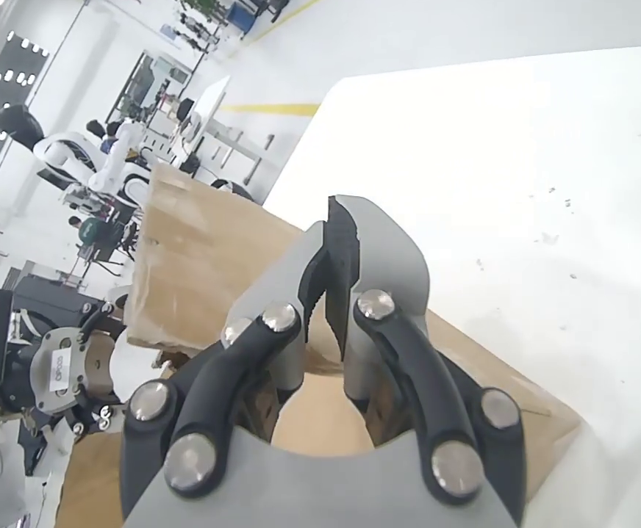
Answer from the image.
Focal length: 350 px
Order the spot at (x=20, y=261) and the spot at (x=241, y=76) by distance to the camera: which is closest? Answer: spot at (x=241, y=76)
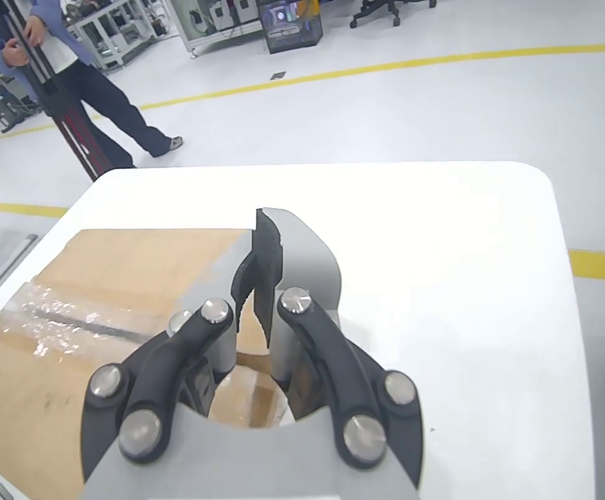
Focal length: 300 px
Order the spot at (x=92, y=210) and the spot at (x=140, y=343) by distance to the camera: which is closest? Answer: spot at (x=140, y=343)
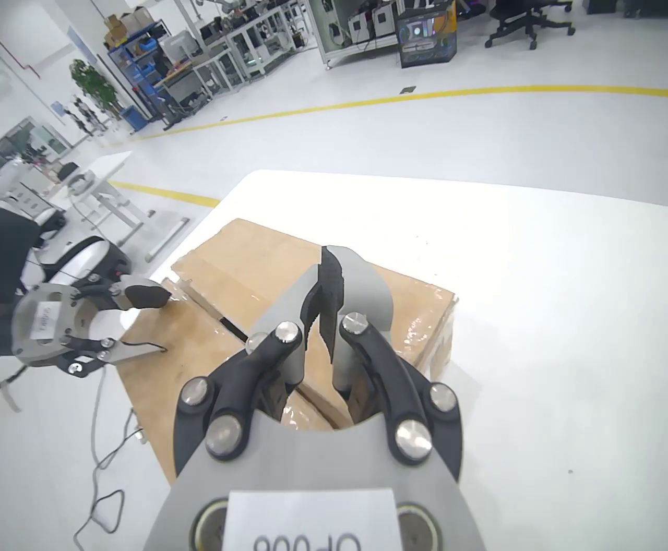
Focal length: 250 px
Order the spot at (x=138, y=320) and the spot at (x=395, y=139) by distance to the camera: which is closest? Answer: spot at (x=138, y=320)
